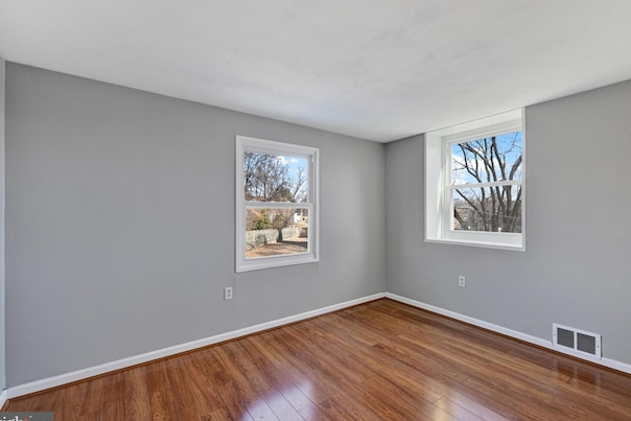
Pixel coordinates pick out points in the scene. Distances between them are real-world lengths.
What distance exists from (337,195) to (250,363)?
7.16ft

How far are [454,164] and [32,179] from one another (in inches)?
165

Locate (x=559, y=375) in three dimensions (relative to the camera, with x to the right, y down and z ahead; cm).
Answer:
(189, 128, 224)

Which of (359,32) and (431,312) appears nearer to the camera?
(359,32)

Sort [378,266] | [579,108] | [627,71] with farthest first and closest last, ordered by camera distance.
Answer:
[378,266] > [579,108] > [627,71]

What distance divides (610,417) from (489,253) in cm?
157

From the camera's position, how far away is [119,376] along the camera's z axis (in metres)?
2.23

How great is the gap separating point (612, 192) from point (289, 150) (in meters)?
2.93

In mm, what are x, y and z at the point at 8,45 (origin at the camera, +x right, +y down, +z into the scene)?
(-1882, -1012, 1785)

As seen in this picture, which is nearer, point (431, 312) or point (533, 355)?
point (533, 355)

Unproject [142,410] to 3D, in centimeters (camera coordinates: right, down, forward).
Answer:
(-112, 129, 186)

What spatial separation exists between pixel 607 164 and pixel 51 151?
429 cm

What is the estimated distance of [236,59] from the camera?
1.97m

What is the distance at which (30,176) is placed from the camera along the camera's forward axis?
2030 millimetres

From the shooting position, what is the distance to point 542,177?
2.72 metres

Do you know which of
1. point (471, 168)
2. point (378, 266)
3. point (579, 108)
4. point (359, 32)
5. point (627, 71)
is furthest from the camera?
point (378, 266)

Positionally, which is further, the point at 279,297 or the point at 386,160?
the point at 386,160

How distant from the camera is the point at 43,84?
2076 millimetres

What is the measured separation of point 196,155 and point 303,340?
2079mm

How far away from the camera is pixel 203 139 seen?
275cm

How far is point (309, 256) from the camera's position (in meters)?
3.59

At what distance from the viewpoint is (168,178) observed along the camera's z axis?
257 cm

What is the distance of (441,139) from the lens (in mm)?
3869
